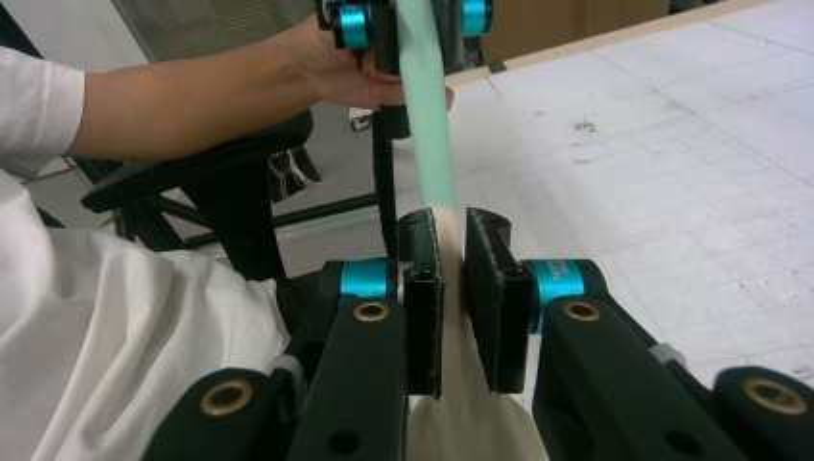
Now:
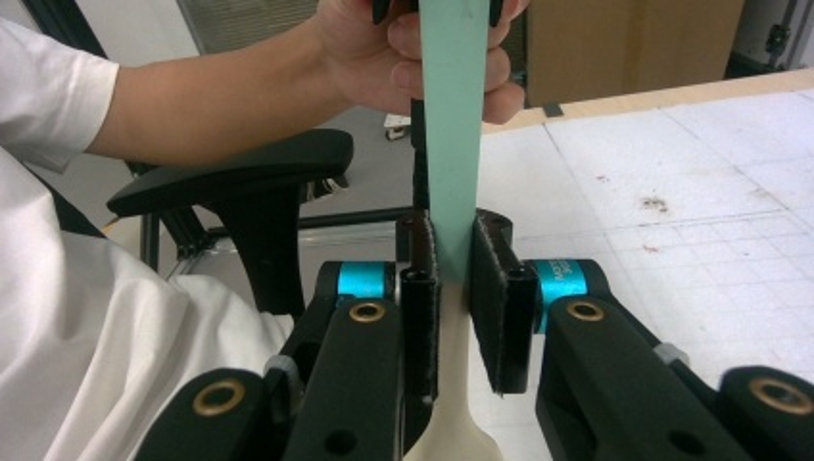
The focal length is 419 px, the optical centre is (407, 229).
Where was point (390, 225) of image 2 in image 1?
[365, 211]
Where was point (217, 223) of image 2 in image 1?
[194, 230]
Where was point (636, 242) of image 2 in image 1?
[569, 158]
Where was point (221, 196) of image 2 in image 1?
[192, 178]
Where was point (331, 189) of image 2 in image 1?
[303, 184]
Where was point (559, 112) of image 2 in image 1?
[502, 67]
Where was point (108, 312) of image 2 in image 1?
[100, 277]
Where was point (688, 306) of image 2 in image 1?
[611, 199]
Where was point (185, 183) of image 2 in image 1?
[155, 169]
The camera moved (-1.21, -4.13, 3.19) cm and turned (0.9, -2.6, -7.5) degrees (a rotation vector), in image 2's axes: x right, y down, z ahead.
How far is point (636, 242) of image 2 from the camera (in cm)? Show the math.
Match in image 1: (569, 158)
Lens distortion: small
Corrected for the turn = (569, 158) rotated by (-0.9, 2.6, 7.5) degrees = (598, 187)
Parallax in y = 187 - 242 = -55 px
Pixels from centre = 187 - 229 = -42 px
Depth = (focal length * move down - pixels from centre * move ahead) / parallax = (419 * (-4.13) - (-42) * 3.19) / (-55) = (-1730.47 - (-133.98)) / (-55) = -1596.49 / (-55) = 29.0 cm
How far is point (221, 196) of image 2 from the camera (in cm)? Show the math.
Match in image 1: (192, 178)
Lens distortion: small
Corrected for the turn = (192, 178) rotated by (-0.9, 2.6, 7.5) degrees = (224, 160)
Parallax in y = 160 - 196 = -36 px
Pixels from centre = 160 - 229 = -69 px
Depth = (focal length * move down - pixels from centre * move ahead) / parallax = (419 * (-4.13) - (-69) * 3.19) / (-36) = (-1730.47 - (-220.11)) / (-36) = -1510.36 / (-36) = 42.0 cm
